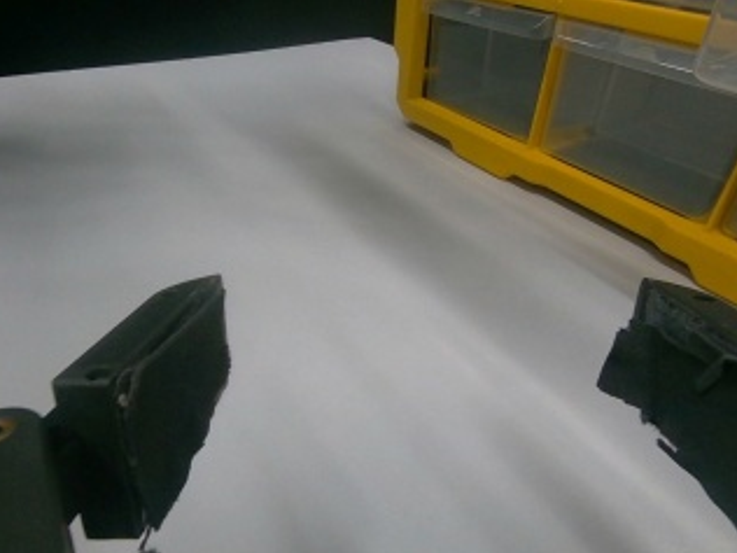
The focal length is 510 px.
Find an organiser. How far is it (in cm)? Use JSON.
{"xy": [644, 129], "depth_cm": 27.8}
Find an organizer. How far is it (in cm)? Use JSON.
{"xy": [675, 155], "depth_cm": 27.0}
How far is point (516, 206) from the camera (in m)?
0.328
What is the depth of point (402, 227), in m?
0.303
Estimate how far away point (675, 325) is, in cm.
7.8
